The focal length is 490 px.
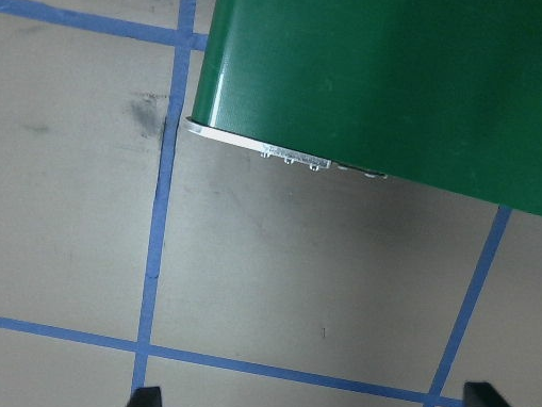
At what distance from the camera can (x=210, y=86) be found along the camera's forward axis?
257 mm

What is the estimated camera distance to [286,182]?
34.6 cm

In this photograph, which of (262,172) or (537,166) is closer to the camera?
(537,166)

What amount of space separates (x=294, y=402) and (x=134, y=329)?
144 millimetres

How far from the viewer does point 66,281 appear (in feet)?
1.221

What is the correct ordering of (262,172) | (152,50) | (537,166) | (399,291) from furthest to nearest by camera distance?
(399,291) → (262,172) → (152,50) → (537,166)

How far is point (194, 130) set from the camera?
0.872ft

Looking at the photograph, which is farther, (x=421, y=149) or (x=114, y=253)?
(x=114, y=253)

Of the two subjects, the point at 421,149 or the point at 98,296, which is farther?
the point at 98,296

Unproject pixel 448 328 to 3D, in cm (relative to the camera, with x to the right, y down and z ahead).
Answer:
(13.8, 9.7, 38.0)

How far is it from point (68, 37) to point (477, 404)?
308mm

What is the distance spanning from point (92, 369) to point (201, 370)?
3.51 inches

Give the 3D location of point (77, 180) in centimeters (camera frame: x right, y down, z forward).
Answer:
(-13.6, -1.6, 34.7)

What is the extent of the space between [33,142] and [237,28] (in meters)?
0.178

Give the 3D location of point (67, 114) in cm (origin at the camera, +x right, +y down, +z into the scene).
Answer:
(-13.7, -6.0, 33.3)

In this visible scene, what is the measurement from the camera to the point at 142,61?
32.2 centimetres

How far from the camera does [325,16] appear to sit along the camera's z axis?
0.247 m

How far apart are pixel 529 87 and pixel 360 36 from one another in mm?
92

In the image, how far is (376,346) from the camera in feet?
1.266

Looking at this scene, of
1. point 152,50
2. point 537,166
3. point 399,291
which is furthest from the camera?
point 399,291

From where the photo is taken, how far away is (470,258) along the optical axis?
0.361 m

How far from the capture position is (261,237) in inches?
14.12

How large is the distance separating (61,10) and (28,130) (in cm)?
8.3
